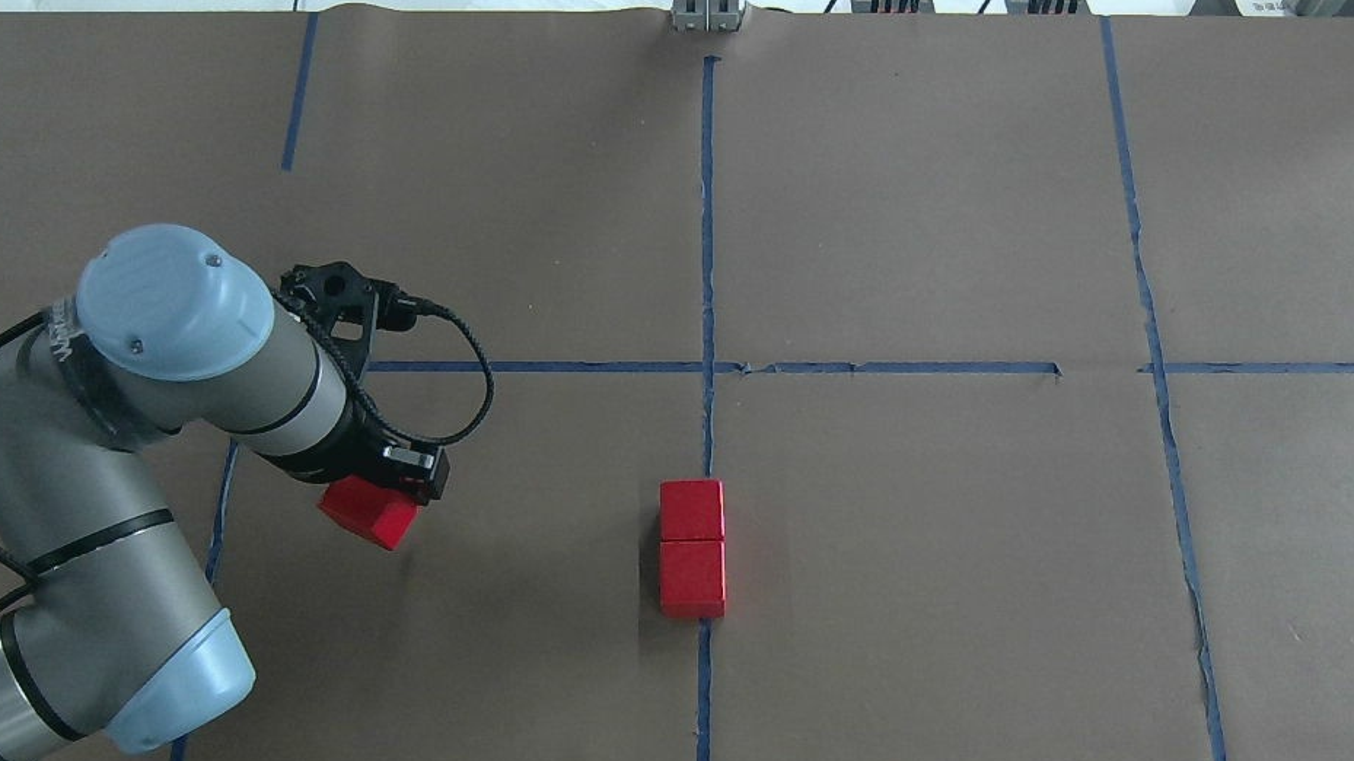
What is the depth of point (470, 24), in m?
1.033
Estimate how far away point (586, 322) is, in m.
0.910
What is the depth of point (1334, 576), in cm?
83.1
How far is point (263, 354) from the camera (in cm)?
52.7
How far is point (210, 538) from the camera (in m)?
0.837
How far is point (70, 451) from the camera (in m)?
0.506
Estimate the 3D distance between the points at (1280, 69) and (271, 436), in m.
1.006
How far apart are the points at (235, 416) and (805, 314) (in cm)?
51.3
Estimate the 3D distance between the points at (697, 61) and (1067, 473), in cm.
54.2
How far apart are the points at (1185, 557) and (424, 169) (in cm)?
76.8
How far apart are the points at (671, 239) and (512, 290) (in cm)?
15.3
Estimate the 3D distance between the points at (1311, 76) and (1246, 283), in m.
0.264
